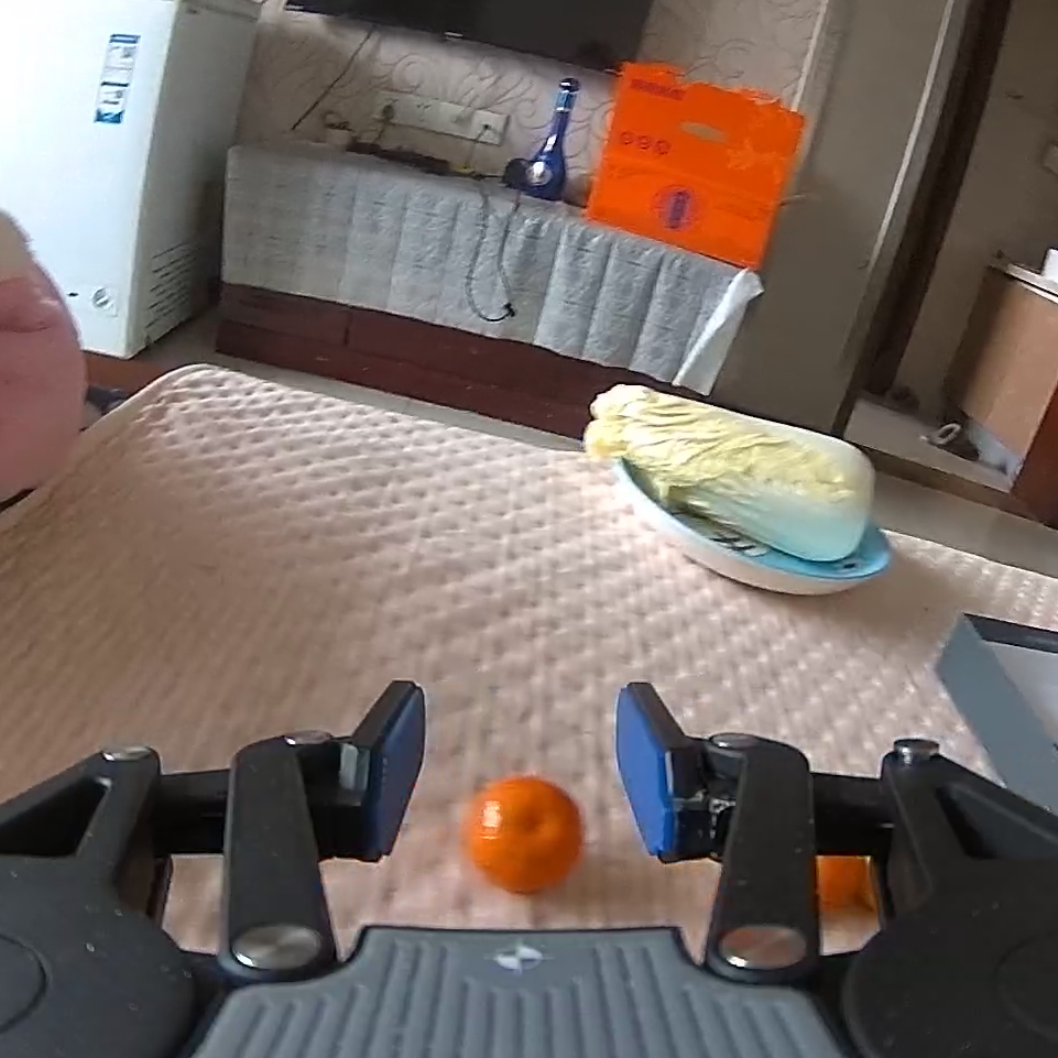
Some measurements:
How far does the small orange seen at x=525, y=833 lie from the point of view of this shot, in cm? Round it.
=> 26 cm
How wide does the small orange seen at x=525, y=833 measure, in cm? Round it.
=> 4 cm
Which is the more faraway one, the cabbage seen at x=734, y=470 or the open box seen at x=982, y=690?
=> the cabbage
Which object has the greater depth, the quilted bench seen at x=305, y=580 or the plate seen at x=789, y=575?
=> the plate
